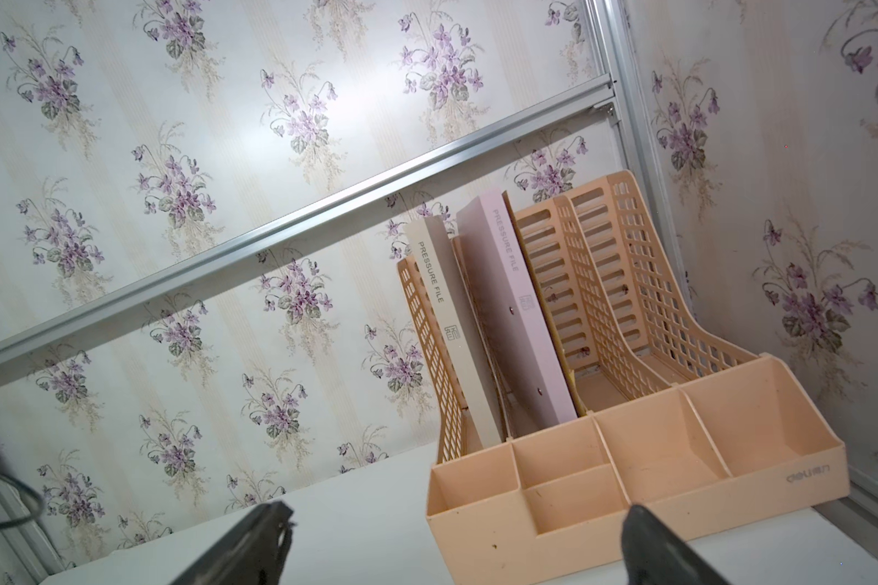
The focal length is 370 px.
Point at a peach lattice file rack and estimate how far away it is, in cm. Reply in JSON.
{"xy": [700, 435], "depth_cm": 31.5}
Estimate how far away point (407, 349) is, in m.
0.625
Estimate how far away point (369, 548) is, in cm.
43.9
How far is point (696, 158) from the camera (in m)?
0.440
